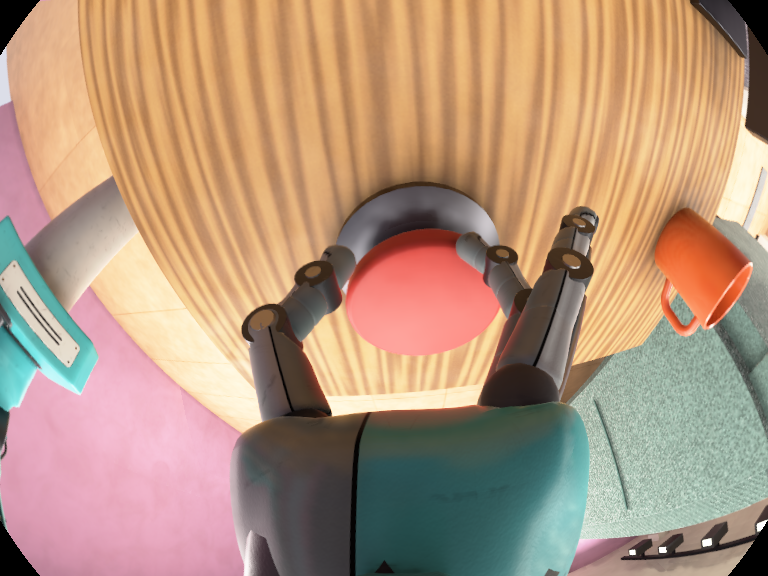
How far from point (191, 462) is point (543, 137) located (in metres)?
3.458

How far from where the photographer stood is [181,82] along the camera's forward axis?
92 millimetres

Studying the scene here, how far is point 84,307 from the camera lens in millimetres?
1139

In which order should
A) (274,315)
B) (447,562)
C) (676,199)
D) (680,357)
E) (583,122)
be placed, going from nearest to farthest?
(447,562) → (274,315) → (583,122) → (676,199) → (680,357)

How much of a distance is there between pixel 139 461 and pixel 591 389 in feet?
11.127

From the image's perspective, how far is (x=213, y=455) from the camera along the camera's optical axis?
7.701ft

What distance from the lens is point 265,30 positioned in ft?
0.270

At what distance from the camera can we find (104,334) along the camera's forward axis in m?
1.319

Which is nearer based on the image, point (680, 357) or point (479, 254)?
point (479, 254)

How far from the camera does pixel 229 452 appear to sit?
8.727ft

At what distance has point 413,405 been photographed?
86.34 inches

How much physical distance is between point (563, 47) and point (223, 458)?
3941mm

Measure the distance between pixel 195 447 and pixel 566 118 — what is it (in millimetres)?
3493

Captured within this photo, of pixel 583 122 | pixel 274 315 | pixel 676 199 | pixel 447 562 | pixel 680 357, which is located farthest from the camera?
pixel 680 357

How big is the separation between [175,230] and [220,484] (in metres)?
3.729

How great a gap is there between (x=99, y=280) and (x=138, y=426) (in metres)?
1.311

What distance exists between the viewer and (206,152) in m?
0.124

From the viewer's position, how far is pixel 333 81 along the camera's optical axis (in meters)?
0.107

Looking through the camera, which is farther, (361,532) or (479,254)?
(479,254)

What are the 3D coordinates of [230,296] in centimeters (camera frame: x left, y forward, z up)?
(13.0, 20.4, -0.7)

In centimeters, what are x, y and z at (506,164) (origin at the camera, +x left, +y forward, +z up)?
(-7.2, 13.7, 7.3)

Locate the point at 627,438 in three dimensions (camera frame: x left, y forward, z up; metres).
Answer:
(-1.075, 0.711, -0.665)

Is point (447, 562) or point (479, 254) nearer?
point (447, 562)
